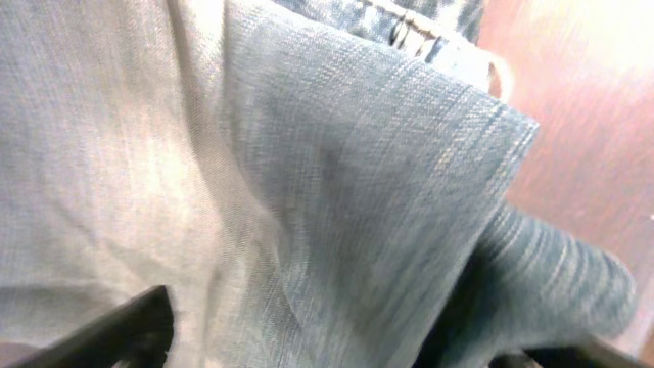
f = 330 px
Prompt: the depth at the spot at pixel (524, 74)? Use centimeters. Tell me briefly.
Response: The spot at pixel (524, 74) is at a depth of 19.5 centimeters.

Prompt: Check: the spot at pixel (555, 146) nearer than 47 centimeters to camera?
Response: Yep.

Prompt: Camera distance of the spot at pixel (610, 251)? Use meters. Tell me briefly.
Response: The spot at pixel (610, 251) has a depth from the camera of 0.200 meters.

